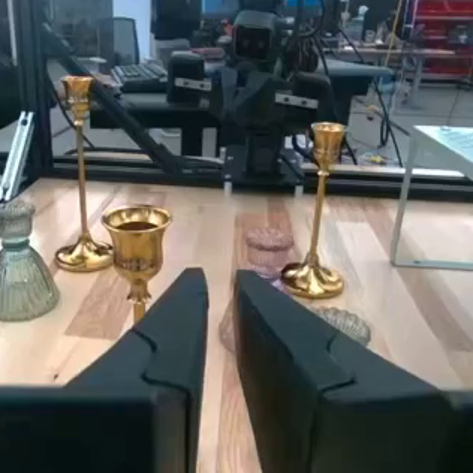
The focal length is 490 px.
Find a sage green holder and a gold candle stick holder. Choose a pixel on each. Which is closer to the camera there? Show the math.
Sage green holder: pixel (21, 295), depth ≈ 42.0 cm
Gold candle stick holder: pixel (86, 256), depth ≈ 51.5 cm
Depths: 42.0 < 51.5
Answer: sage green holder
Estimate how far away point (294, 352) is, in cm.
6.7
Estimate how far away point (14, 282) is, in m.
0.42
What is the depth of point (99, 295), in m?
0.46
